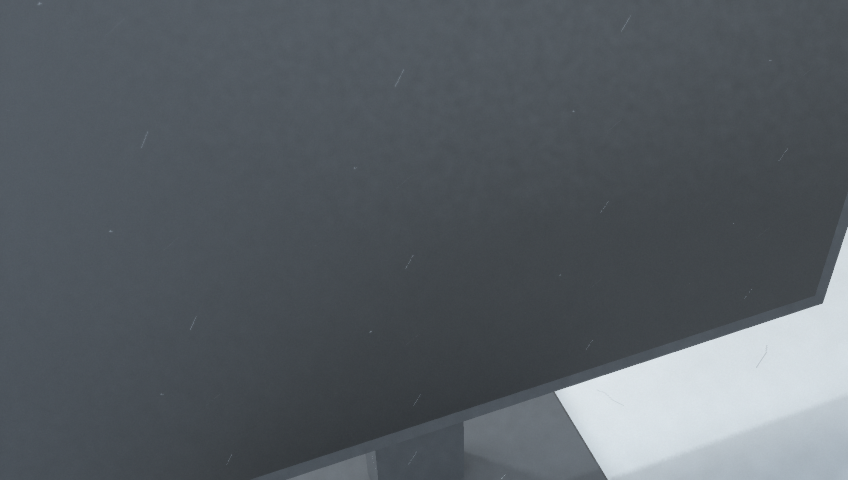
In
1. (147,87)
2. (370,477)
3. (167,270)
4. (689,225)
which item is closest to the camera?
(147,87)

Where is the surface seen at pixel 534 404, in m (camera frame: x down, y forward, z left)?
(0.109, 0.700, -0.073)

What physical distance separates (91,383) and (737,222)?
1.132 feet

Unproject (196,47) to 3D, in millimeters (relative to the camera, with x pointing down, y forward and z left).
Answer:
(-71, 392, 84)

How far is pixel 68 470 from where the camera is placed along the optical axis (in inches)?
20.15

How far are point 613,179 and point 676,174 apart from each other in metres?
0.038

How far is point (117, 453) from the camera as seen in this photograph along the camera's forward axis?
1.695 feet

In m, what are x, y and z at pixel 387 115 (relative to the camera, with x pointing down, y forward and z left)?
(-0.052, 0.444, 0.015)

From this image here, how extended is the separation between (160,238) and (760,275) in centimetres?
35.5

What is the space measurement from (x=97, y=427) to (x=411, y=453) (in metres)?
0.195

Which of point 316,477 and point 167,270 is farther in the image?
point 316,477

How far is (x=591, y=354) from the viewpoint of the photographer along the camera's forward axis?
1.995ft

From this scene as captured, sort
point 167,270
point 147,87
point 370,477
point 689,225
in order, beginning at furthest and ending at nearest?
point 370,477 > point 689,225 > point 167,270 > point 147,87

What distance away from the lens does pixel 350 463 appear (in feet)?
2.199

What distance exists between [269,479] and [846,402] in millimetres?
389

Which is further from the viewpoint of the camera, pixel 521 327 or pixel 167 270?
pixel 521 327

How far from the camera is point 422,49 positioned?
0.429 meters

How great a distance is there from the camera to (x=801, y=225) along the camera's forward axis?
602 mm

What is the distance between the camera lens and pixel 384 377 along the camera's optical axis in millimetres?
554

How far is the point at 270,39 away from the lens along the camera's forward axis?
1.315ft

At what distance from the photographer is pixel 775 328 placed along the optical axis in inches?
29.77

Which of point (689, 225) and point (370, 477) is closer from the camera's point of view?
point (689, 225)

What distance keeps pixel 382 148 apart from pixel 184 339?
12.8cm
